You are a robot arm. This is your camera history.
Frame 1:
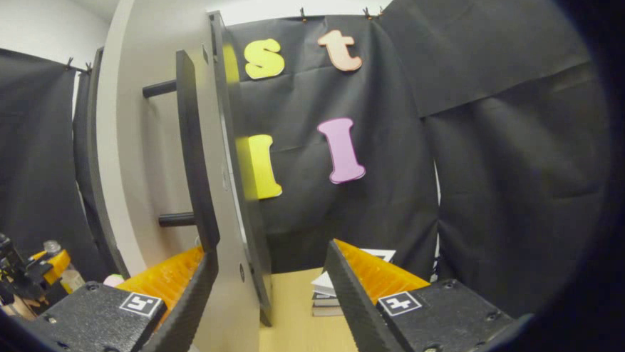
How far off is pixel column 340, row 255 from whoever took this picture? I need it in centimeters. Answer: 12.9
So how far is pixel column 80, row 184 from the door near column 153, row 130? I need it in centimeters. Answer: 126.1
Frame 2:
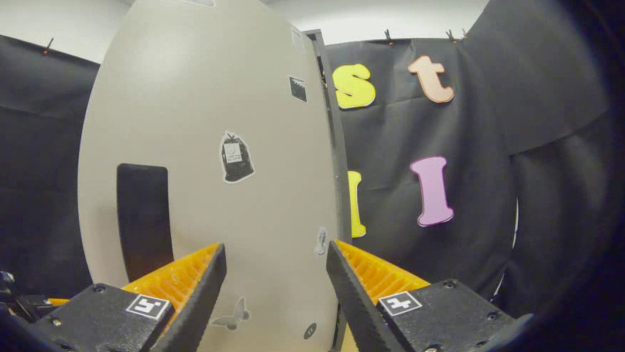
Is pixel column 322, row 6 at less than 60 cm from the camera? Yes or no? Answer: No.
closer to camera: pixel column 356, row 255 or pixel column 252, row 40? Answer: pixel column 356, row 255
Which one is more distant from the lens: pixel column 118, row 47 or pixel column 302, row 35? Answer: pixel column 302, row 35
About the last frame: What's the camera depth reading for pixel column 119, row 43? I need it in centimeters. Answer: 10.4
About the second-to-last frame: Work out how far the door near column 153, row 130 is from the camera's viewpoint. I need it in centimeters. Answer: 12.6
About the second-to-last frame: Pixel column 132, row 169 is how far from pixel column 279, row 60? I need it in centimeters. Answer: 105.1
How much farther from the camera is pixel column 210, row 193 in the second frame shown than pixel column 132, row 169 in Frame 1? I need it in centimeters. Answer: 8.6
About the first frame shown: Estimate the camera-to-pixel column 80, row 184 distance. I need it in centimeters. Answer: 72.7
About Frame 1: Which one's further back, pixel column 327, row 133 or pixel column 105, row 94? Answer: pixel column 327, row 133
